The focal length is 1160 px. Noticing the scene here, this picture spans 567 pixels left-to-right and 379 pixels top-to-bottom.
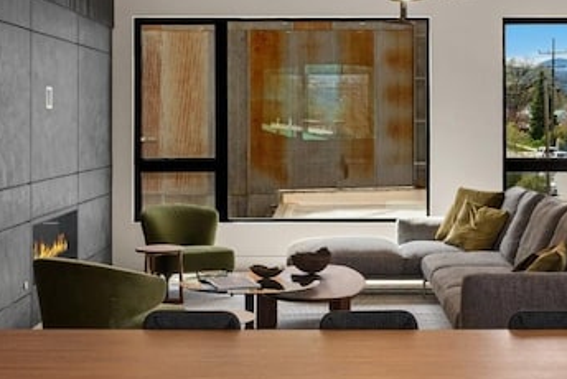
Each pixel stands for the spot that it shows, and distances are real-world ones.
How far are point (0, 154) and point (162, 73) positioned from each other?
3.78 metres

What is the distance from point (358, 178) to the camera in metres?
10.6

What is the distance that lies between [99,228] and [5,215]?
295cm

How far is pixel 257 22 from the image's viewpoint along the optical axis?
1043 centimetres

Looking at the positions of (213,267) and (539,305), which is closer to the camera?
(539,305)

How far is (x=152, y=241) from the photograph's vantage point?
30.5ft

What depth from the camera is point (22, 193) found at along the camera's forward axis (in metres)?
7.22

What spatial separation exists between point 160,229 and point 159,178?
1191mm

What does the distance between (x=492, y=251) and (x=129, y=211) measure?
3.41 meters

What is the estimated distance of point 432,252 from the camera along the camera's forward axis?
341 inches

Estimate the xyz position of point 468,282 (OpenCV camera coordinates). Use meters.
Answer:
(0.93, 0.47, 5.80)

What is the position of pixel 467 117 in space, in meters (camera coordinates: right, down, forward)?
(1.64, -0.64, 10.31)

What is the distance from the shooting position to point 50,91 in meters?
7.93

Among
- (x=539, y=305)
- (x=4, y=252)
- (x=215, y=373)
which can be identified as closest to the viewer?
(x=215, y=373)

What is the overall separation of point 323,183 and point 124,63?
82.1 inches

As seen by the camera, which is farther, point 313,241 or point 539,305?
point 313,241

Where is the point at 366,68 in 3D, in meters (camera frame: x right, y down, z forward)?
(0.76, -1.10, 10.55)

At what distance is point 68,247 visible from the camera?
28.3 feet

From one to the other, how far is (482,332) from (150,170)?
23.5 ft

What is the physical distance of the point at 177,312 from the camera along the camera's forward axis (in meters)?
3.66

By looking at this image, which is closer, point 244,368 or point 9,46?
point 244,368

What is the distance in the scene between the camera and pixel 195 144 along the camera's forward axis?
10.5 metres

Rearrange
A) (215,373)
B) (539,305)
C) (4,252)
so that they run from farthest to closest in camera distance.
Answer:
1. (4,252)
2. (539,305)
3. (215,373)
